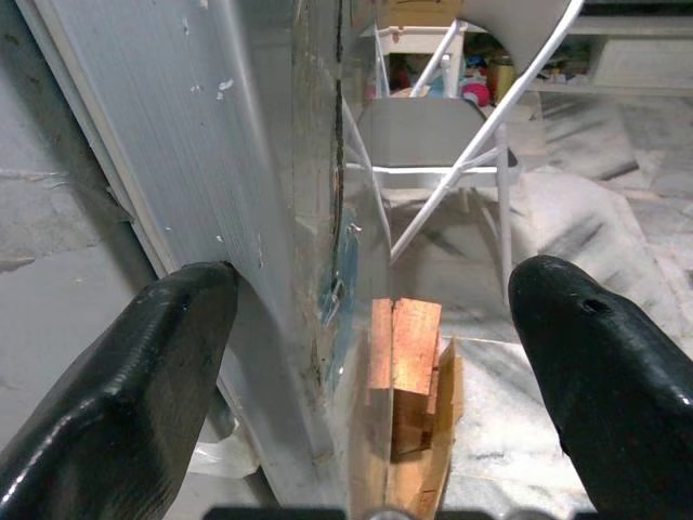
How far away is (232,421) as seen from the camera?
151 mm

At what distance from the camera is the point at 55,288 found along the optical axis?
0.341ft

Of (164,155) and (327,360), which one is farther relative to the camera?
(327,360)

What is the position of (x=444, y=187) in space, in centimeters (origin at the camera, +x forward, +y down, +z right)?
(84.4, -14.0, 18.1)

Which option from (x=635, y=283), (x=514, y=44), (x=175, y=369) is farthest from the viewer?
(x=635, y=283)

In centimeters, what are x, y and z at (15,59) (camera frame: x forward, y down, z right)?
(7.5, -3.5, -5.8)

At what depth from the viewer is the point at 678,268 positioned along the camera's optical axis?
1166 millimetres

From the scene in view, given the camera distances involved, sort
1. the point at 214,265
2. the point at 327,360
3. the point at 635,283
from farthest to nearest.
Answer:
the point at 635,283, the point at 327,360, the point at 214,265

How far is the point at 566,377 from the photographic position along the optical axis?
0.079m

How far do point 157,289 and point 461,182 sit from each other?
33.56 inches

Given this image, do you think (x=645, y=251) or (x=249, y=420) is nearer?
(x=249, y=420)

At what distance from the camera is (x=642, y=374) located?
6.1 cm

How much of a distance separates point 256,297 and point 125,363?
42 mm

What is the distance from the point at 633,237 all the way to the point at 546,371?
1.412m

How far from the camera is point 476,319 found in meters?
1.066

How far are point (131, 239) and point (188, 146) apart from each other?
0.033 metres

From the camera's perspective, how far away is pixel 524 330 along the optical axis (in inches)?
3.90

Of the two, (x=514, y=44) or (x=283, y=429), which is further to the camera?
(x=514, y=44)

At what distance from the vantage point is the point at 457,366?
3.168ft

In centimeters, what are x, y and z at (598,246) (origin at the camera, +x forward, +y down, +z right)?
(124.0, -4.1, 70.4)

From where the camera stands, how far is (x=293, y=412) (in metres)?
0.131
